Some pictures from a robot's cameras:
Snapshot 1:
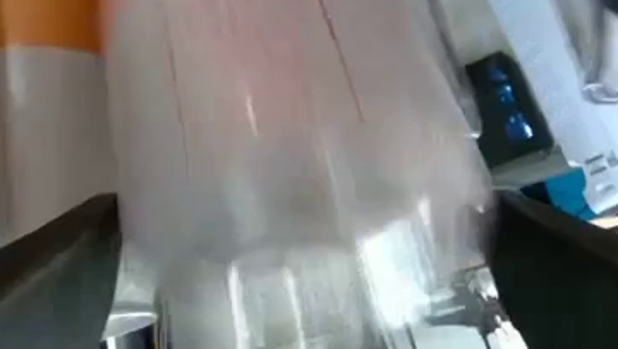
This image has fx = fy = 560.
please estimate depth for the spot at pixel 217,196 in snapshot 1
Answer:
About 8.3 cm
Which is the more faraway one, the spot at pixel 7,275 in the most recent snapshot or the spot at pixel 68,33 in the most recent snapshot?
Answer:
The spot at pixel 68,33 in the most recent snapshot
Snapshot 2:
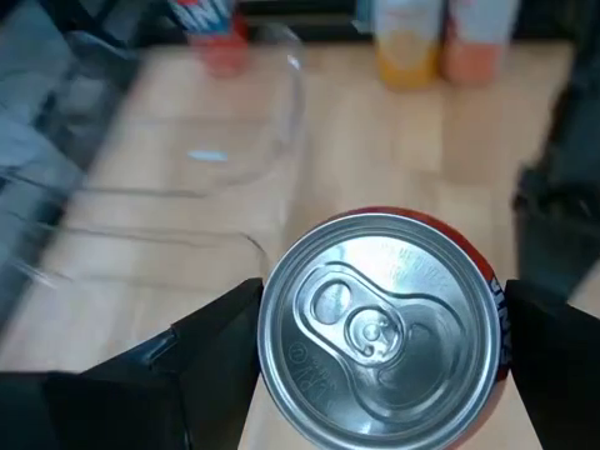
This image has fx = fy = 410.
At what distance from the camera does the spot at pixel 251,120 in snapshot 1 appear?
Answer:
About 8.6 cm
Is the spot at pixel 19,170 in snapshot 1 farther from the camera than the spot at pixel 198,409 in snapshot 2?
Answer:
Yes
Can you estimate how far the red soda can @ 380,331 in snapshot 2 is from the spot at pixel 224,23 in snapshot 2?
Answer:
About 44.7 cm
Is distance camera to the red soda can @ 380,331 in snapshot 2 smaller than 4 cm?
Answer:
No
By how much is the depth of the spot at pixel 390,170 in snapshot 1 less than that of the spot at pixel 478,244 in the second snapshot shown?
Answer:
25.4 cm
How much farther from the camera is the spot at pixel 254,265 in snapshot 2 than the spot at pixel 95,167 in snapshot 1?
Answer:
24.1 cm
